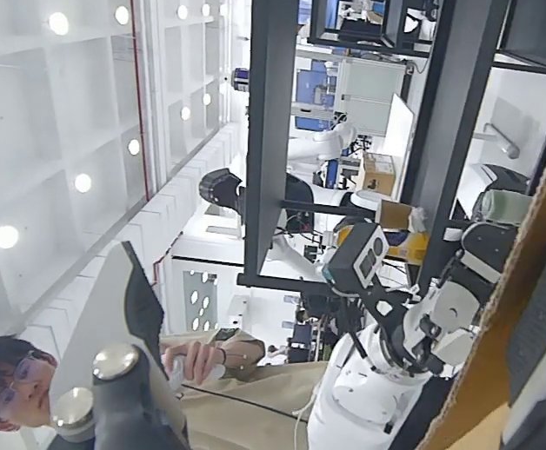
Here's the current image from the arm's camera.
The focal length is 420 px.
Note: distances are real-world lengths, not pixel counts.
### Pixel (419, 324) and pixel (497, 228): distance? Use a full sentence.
A straight line from pixel (419, 324) to pixel (497, 228) would be 0.109 metres long.

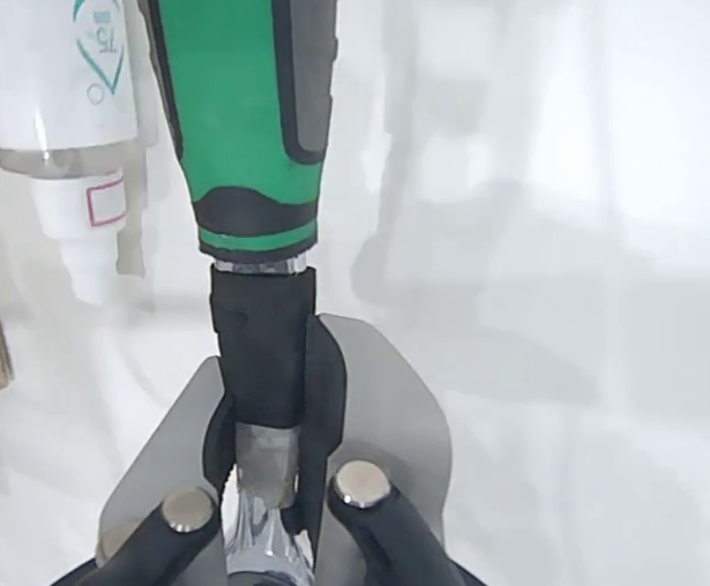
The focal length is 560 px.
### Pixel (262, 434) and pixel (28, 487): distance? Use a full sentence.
A straight line from pixel (262, 434) to pixel (28, 487) would be 0.252 metres long.

